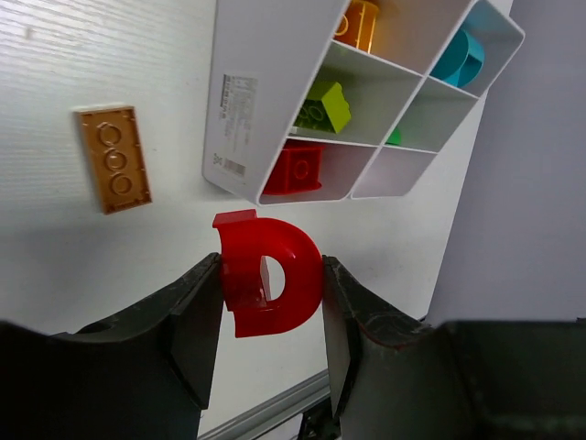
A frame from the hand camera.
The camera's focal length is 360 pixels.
Q1. Need depth of pixel (558, 267) from the camera.
Options: 92 cm | 58 cm
A1. 58 cm

Q2. Need depth of pixel (376, 275) from the camera.
Options: 98 cm | 51 cm
A2. 51 cm

Q3. Need depth of pixel (265, 312) from the camera.
Options: 9 cm | 14 cm | 23 cm | 36 cm
A3. 14 cm

Q4. Need depth of pixel (230, 46) from the camera.
Options: 11 cm | 16 cm | 24 cm
A4. 24 cm

Q5. Need depth of pixel (379, 148) from the camera.
Options: 15 cm | 27 cm
A5. 27 cm

Q6. Need depth of pixel (152, 111) from the camera.
Options: 16 cm | 11 cm | 24 cm
A6. 24 cm

Q7. Please determine how far apart pixel (265, 312) and pixel (376, 275) are.
Options: 76 cm | 145 cm | 39 cm
A7. 39 cm

Q8. Find the distance between pixel (319, 234) and the camera.
Options: 40 cm | 59 cm
A8. 40 cm

